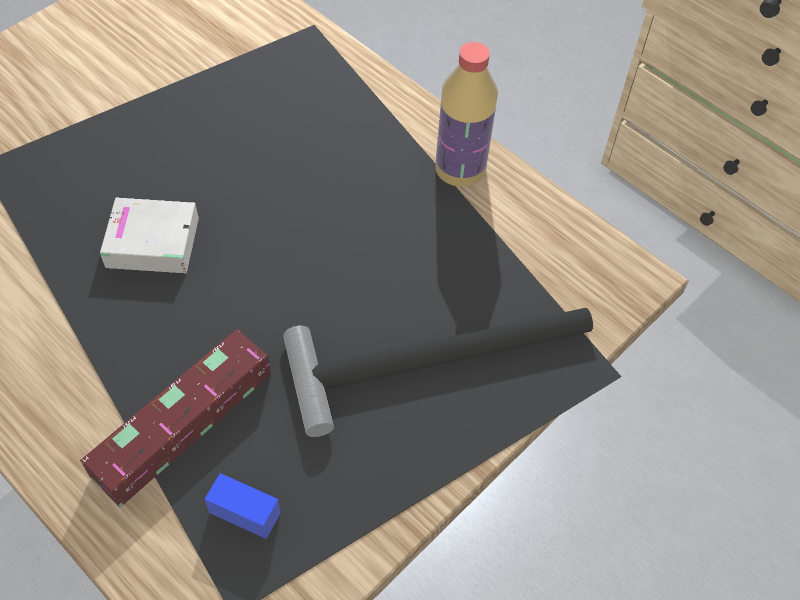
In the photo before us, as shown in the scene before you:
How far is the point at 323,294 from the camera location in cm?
103.2

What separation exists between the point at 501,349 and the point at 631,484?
86.4 cm

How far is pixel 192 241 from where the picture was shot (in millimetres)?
1058

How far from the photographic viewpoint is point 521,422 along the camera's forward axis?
3.143 ft

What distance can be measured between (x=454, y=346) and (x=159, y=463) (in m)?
0.300

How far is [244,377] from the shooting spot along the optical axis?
936mm

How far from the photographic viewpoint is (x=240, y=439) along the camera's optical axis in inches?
36.99

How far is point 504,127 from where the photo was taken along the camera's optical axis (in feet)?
7.224

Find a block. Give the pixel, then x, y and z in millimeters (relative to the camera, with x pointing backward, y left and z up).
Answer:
(243, 505), at (-869, 137, -180)

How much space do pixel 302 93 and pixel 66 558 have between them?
92.5 cm

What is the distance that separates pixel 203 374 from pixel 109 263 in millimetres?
190

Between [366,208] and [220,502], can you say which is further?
[366,208]

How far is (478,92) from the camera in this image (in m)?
1.007

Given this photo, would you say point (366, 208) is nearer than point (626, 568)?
Yes

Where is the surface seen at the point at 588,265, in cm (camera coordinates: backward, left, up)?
(-106.5, -20.3, 3.7)

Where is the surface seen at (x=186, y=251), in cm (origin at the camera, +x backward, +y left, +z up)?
(-103.3, 22.3, 5.1)

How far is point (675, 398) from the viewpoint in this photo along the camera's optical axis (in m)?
1.842

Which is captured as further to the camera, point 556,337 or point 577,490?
point 577,490
